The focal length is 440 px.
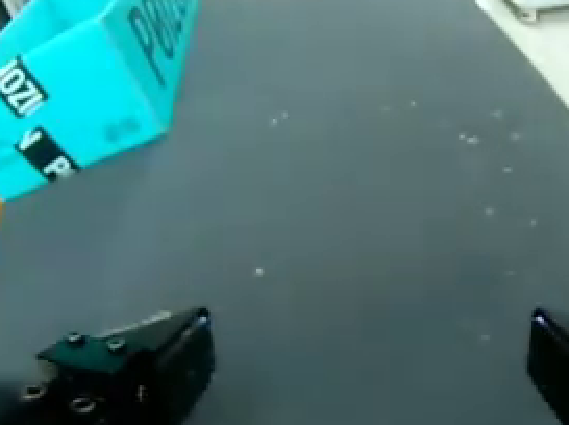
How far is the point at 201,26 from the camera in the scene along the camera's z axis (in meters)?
0.646

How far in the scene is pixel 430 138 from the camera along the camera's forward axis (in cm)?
35.5

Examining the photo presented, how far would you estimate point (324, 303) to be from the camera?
0.295m

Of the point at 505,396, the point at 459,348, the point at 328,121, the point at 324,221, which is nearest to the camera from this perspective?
the point at 505,396

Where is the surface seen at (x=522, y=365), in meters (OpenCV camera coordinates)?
(0.135, 0.095, 0.222)

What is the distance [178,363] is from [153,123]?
0.415 m

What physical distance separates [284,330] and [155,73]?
331 mm

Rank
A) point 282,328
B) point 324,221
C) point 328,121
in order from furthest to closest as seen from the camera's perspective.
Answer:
point 328,121
point 324,221
point 282,328

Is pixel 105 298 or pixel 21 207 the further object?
pixel 21 207

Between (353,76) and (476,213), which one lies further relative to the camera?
(353,76)

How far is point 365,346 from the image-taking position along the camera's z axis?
0.267 meters

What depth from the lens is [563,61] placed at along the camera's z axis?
137.0 cm

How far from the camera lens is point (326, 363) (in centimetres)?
26.8

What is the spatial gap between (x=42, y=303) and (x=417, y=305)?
0.347 metres

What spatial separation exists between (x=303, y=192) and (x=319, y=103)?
0.116 m

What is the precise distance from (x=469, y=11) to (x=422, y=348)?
416 millimetres

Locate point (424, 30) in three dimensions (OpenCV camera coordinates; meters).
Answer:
(0.158, -0.211, 0.462)

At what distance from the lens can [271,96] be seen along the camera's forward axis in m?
0.463

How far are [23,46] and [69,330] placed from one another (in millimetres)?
505

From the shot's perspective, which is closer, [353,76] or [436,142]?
[436,142]

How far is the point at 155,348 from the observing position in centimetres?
8.6

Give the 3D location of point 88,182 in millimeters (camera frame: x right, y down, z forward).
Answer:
(-230, -29, 478)

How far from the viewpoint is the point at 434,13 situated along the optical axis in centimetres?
48.0
